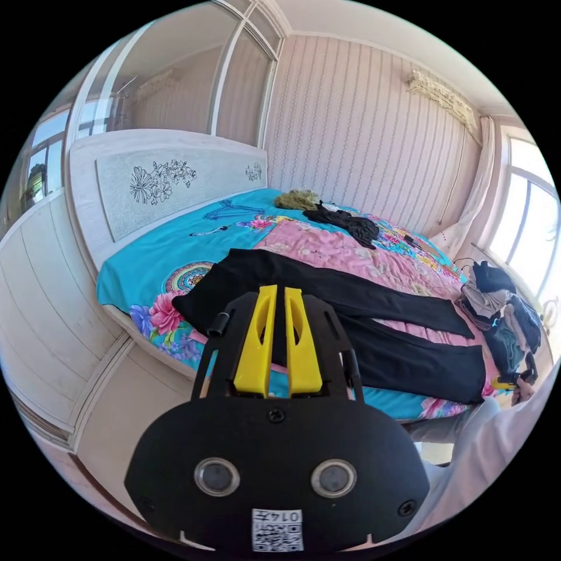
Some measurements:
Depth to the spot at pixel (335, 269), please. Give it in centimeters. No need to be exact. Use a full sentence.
Relative to the camera, the spot at pixel (335, 269) sits at a depth of 64 centimetres.

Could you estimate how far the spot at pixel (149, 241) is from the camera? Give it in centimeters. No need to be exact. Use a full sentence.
Along the camera's viewing axis, the spot at pixel (149, 241) is 58 centimetres out.

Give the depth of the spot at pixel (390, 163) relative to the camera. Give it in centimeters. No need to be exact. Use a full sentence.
In camera coordinates, the spot at pixel (390, 163) has a depth of 145 centimetres.

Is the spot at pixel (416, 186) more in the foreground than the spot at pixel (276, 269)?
no

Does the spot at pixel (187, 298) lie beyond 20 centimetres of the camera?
yes

